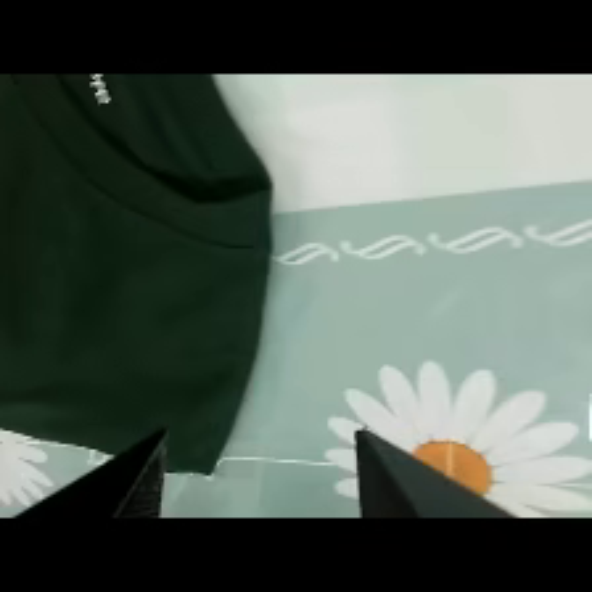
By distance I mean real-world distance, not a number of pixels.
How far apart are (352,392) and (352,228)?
82 mm

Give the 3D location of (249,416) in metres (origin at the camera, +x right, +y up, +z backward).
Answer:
(-0.004, -0.046, -0.322)

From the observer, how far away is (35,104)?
27.2 cm

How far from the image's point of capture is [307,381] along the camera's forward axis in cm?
29.8

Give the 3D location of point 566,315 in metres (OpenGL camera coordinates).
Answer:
(0.121, 0.006, -0.238)

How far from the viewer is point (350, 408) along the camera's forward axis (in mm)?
296

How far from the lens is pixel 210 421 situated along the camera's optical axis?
331mm

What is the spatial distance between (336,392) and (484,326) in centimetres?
7.7

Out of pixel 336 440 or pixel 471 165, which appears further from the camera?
pixel 336 440

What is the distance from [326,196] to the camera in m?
0.250

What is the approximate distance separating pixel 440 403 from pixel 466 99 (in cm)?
13.1

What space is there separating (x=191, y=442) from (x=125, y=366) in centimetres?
5.8

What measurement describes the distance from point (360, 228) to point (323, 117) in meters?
0.047

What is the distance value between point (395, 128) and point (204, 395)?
0.546 ft

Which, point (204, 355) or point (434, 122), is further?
point (204, 355)

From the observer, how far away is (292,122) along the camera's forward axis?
0.239 m

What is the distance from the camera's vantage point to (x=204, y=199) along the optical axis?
26.6cm

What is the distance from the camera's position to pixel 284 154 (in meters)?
0.247

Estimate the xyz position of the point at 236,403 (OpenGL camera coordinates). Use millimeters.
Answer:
(-11, -38, -319)

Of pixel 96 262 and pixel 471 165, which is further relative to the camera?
pixel 96 262

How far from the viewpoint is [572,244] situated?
0.225 metres
